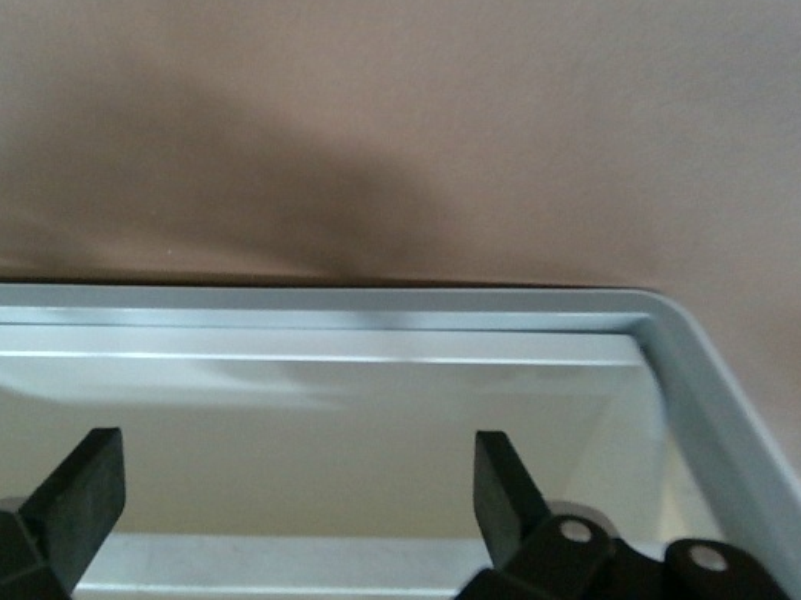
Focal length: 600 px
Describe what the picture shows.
A robot gripper's two black fingers are over a pale, empty-looking container with a grey rounded rim, next to a plain brownish surface.
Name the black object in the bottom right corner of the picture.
A gripper finger
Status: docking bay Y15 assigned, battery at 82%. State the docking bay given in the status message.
Y15
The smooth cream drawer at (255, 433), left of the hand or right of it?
left
